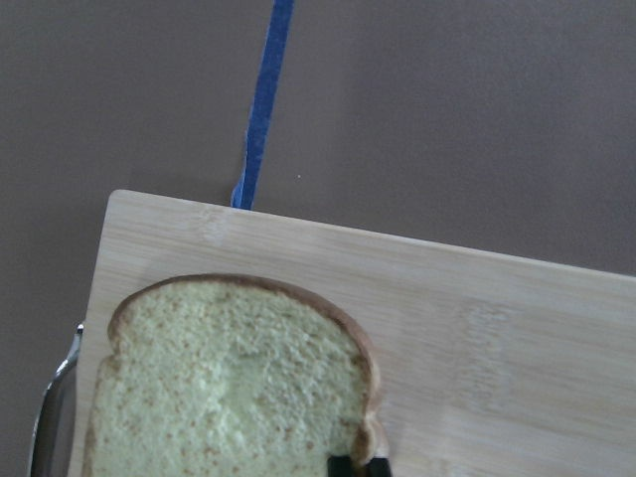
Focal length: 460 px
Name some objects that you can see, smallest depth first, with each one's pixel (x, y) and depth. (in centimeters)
1. wooden cutting board: [492, 365]; 16.0 cm
2. blue tape strip: [242, 196]; 20.3 cm
3. metal utensil: [53, 431]; 21.3 cm

